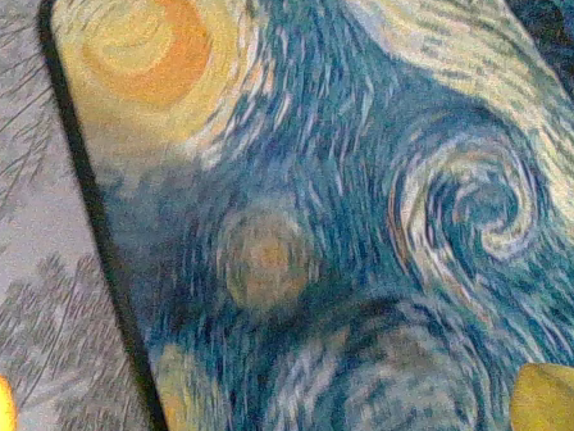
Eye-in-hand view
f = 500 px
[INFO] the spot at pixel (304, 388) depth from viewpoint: 9.6 cm
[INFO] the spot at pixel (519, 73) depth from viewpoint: 11.4 cm
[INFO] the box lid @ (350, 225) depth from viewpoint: 10.3 cm
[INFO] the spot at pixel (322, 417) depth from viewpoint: 9.6 cm
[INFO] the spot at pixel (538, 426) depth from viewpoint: 8.9 cm
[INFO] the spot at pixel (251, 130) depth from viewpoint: 10.3 cm
